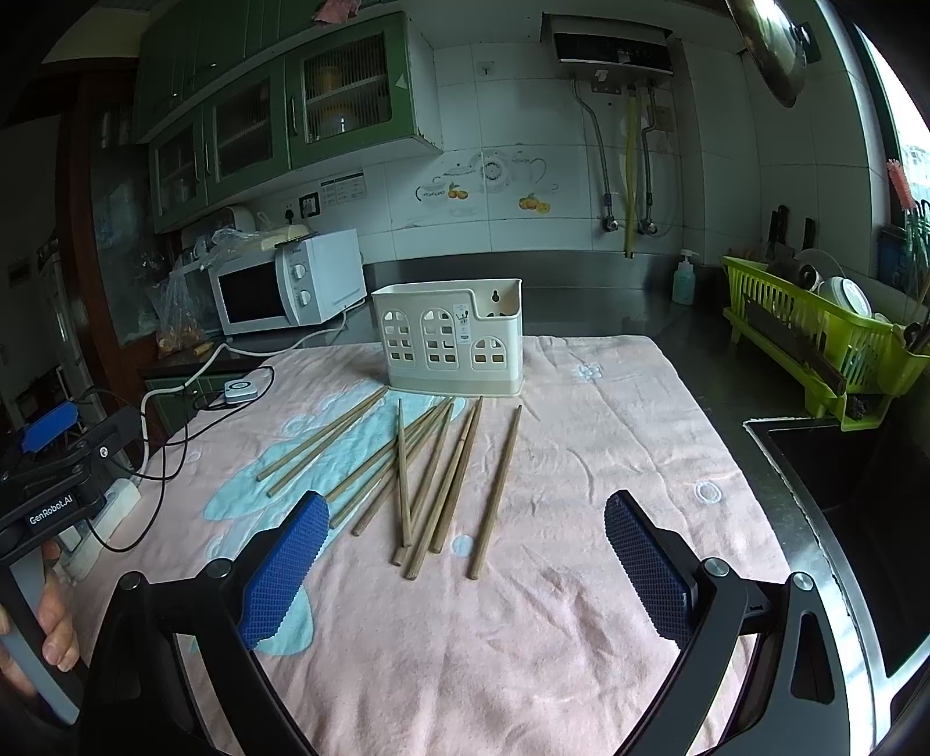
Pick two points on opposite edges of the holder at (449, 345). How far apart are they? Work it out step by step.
True size ≈ 19.4 cm
Edges: (381, 342), (523, 337)
Apparent size = √((523 - 381)² + (342 - 337)²) = 142 px
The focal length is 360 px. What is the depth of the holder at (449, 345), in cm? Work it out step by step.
Depth = focal length · true size / apparent size = 360 · 19.4 / 142 = 49.2 cm
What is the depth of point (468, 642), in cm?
19.2
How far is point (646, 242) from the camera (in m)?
0.98
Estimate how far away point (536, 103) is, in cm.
82.8
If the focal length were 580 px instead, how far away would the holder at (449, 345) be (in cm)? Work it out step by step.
Depth = focal length · true size / apparent size = 580 · 19.4 / 142 = 79.2 cm
